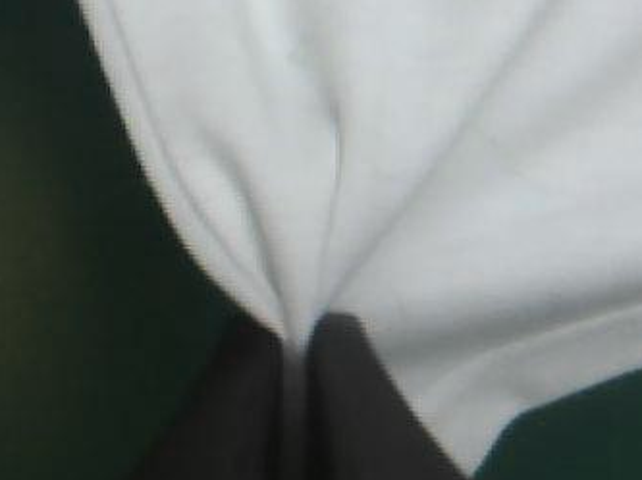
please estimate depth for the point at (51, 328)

0.232 meters

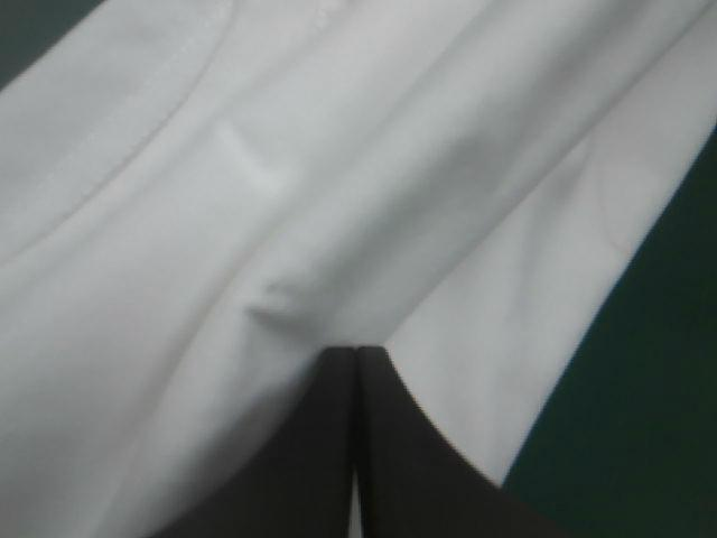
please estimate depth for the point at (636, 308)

0.172 meters

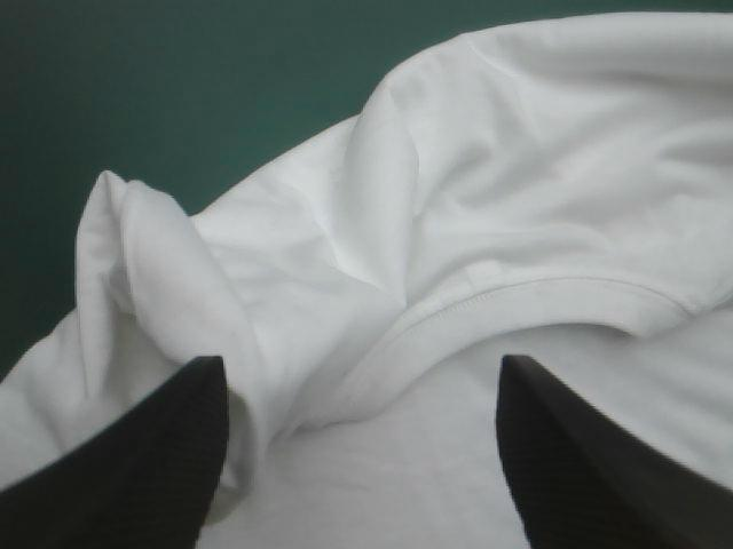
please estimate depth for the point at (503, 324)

0.252 meters

